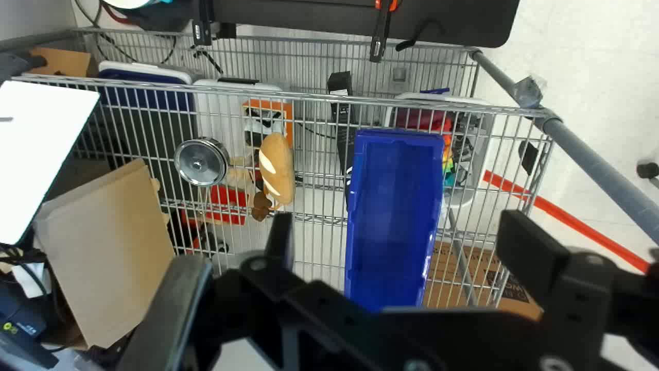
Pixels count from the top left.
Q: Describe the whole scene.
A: A wire cart with a grey handle stands on a pale floor, with a long blue bin, a bread-shaped item and a round silver container at its near side. Dark gripper parts fill the bottom of the view, and a cardboard piece and a white panel are on the left. A red strip lies on the floor to the right.
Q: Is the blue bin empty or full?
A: It looks empty.
Q: From where this photo was taken, how far away is the round silver dish at (201, 161)? Reply in plain English.
A: About 709 mm from the camera.
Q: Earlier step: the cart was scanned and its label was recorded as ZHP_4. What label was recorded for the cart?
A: ZHP_4
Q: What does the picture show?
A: A robot's gripper is over a wire cart holding a blue bin, a bread-shaped item and a round silver container, with more items behind and below.
